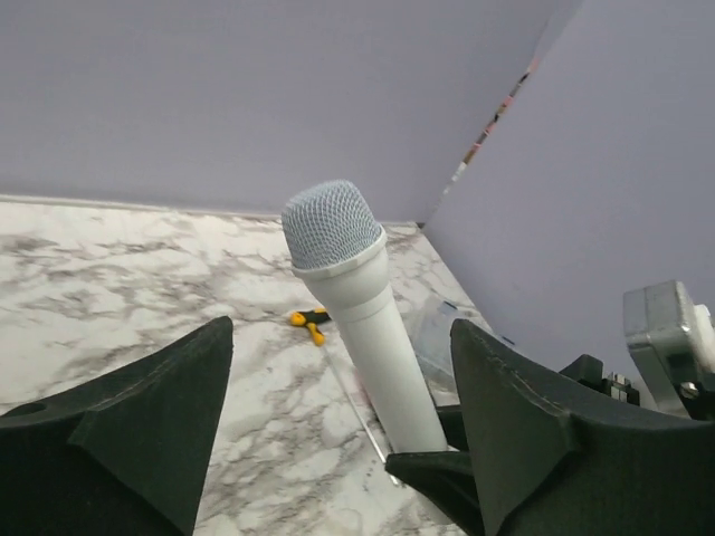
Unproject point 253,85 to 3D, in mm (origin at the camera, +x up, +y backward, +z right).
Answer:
(256, -592, -147)

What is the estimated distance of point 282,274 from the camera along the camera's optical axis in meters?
0.670

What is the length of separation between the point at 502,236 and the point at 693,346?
71.7 cm

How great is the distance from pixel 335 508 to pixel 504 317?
20.74 inches

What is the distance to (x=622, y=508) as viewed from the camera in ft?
0.189

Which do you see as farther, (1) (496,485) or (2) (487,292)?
(2) (487,292)

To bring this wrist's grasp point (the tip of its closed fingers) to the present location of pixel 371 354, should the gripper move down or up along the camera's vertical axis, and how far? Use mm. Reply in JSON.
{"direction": "down", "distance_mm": 24}

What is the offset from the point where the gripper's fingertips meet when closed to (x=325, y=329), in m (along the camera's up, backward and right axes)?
(-0.062, -0.480, -0.044)

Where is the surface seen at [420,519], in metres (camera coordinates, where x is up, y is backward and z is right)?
(-0.279, -0.492, 0.067)

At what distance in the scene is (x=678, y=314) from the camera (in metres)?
0.171

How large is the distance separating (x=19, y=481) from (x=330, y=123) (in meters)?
0.691

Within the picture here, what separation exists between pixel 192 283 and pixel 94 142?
0.710 ft

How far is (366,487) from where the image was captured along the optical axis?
49.1cm

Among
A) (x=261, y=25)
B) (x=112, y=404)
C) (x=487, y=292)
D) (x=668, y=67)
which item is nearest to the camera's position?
(x=112, y=404)

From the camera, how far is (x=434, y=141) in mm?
831

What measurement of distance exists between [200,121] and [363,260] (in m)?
0.496

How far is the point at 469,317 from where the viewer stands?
82.4cm

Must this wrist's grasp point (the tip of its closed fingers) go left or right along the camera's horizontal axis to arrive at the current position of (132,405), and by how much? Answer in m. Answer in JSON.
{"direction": "left", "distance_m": 0.037}

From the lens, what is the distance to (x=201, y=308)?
21.93 inches

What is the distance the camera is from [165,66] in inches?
20.68

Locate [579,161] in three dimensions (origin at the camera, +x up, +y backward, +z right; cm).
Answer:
(18.8, -73.0, 36.6)

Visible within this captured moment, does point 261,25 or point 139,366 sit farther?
point 261,25

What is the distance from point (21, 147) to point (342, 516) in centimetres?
56.5

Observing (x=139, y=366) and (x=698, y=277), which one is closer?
(x=139, y=366)

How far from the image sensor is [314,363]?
580mm

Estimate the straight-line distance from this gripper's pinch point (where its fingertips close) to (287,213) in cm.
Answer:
7.7

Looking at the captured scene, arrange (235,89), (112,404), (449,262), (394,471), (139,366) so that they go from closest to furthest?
1. (112,404)
2. (139,366)
3. (394,471)
4. (235,89)
5. (449,262)
